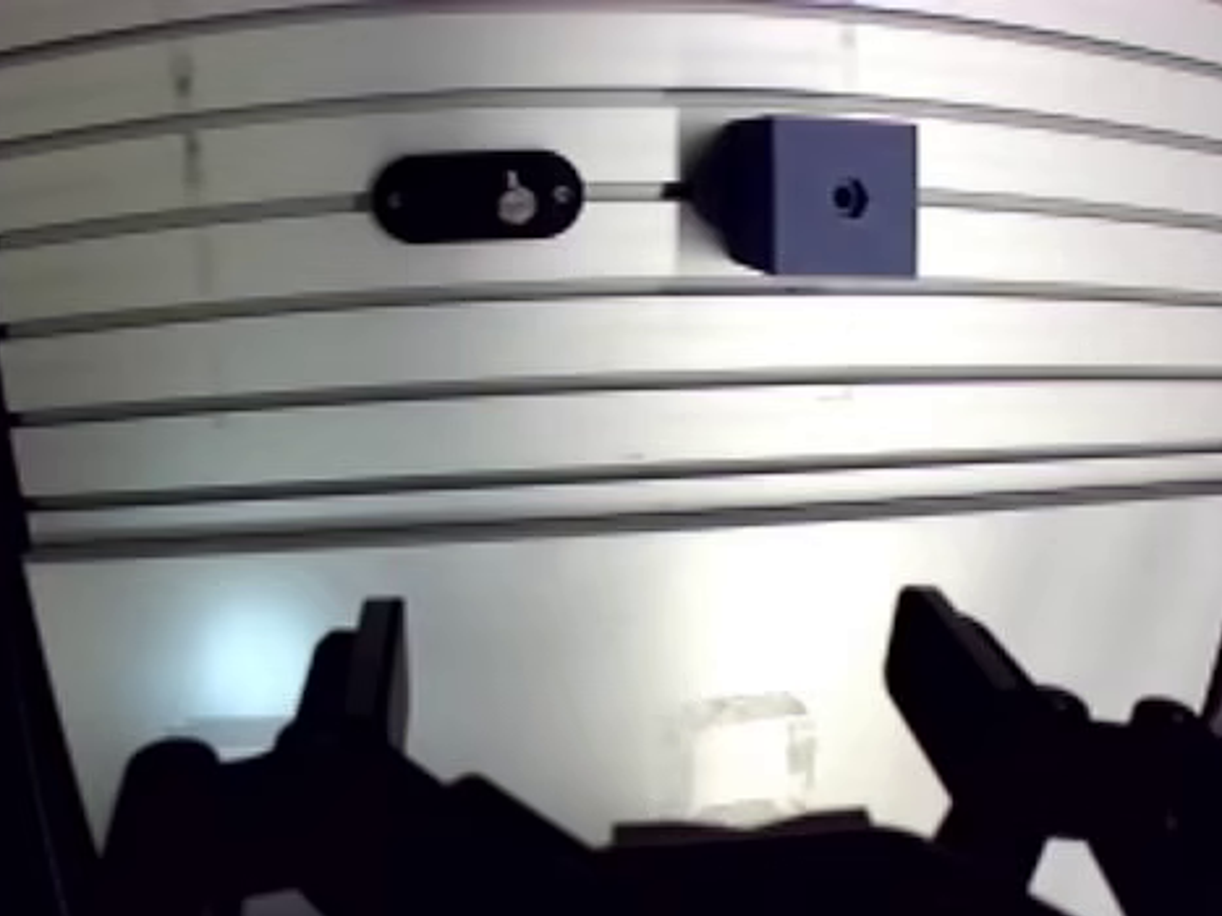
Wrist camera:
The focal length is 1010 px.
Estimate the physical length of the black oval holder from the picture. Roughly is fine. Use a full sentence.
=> Lengthwise, the black oval holder comes in at around 0.11 m.
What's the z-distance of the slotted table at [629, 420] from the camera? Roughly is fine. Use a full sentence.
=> The slotted table is at a depth of 0.53 m.
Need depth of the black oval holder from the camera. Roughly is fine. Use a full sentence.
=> Judging by eye, the black oval holder is 0.48 m from the camera.
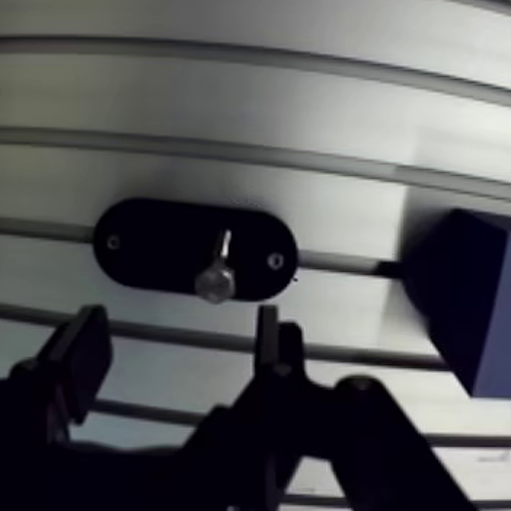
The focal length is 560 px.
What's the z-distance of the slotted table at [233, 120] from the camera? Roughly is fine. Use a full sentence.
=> The slotted table is at a depth of 0.27 m.
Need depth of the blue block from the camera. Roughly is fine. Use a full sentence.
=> Judging by eye, the blue block is 0.22 m from the camera.
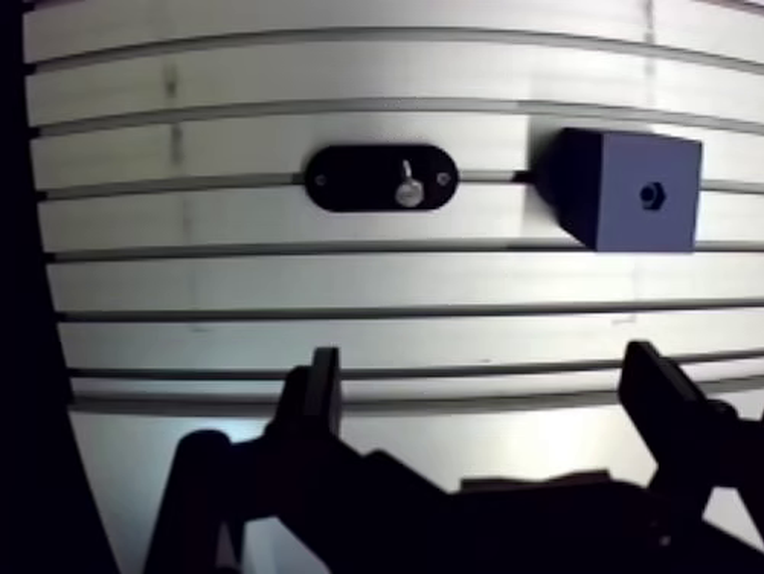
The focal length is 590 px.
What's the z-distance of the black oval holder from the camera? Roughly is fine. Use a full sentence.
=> The black oval holder is at a depth of 0.39 m.
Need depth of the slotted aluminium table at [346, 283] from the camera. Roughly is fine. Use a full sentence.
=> Judging by eye, the slotted aluminium table is 0.42 m from the camera.
